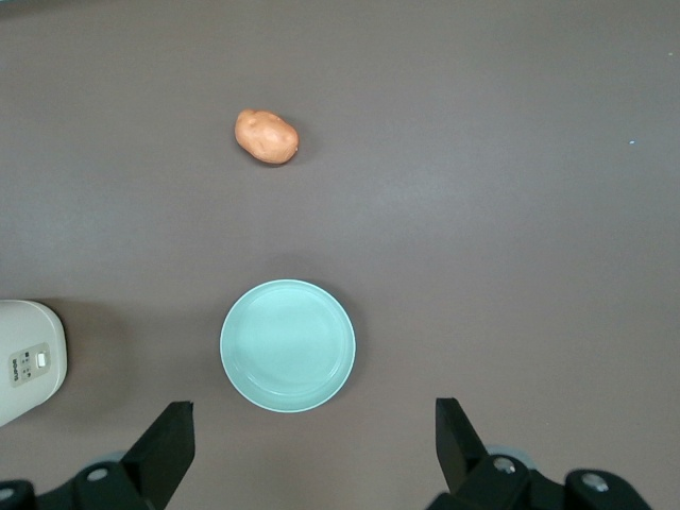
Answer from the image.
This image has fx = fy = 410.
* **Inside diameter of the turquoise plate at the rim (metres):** 0.186
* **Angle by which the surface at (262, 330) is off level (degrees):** 2
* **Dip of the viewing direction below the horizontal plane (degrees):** 88
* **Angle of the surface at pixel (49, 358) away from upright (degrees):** 4
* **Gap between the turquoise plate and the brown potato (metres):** 0.169
